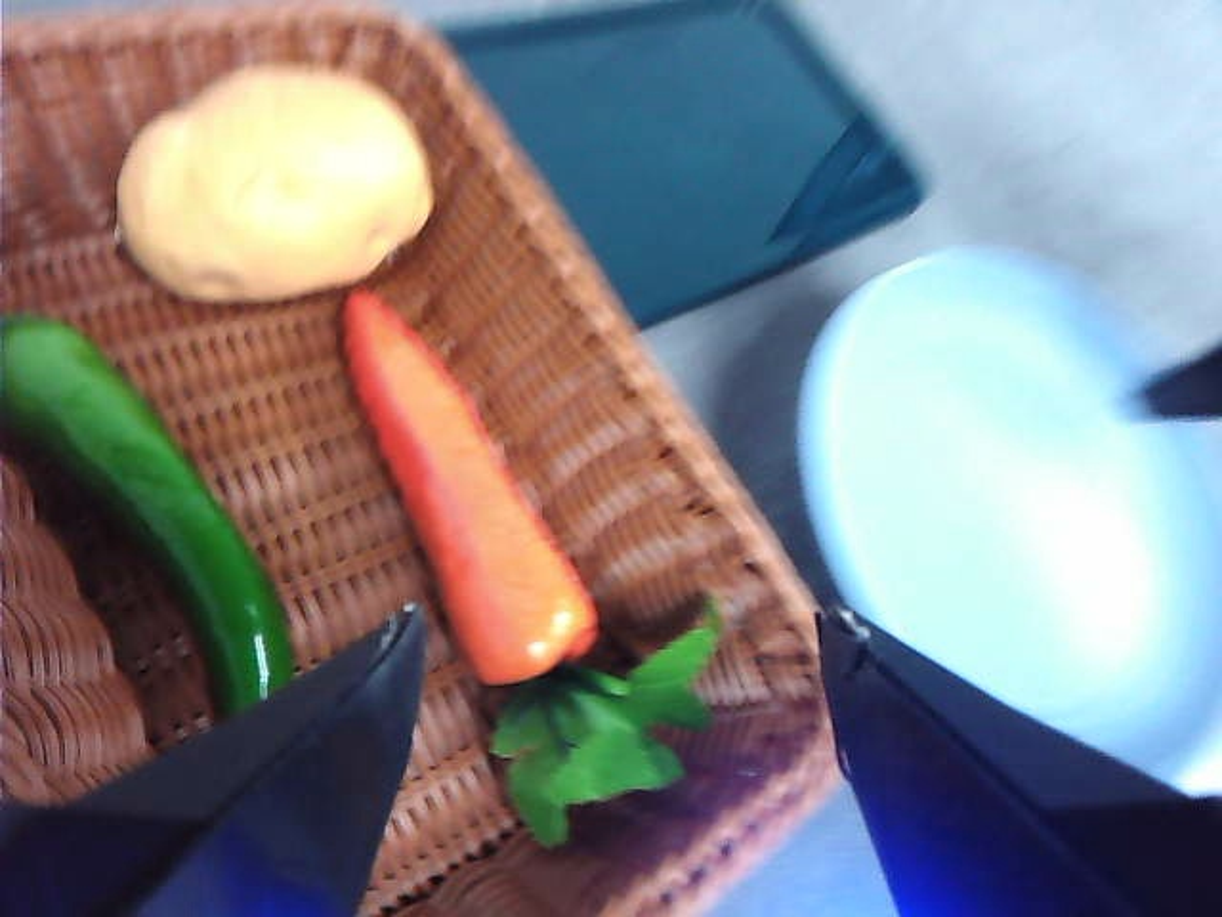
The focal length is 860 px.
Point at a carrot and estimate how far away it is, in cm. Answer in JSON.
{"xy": [468, 505], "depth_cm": 25.1}
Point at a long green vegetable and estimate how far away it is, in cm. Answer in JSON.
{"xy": [144, 497], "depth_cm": 22.4}
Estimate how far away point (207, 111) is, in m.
0.25
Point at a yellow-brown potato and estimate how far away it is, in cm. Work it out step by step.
Position in the image: (273, 182)
Endpoints: (270, 65), (278, 300)
Size in the image = sqrt((278 - 270)**2 + (300 - 65)**2) = 235 px
True size ~ 7.0 cm
Depth = focal length * true size / size in the image = 860 * 7.0 / 235 = 25.6 cm
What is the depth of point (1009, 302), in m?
0.41
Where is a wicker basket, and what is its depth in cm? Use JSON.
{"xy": [631, 461], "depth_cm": 27.3}
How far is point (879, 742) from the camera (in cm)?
9.0
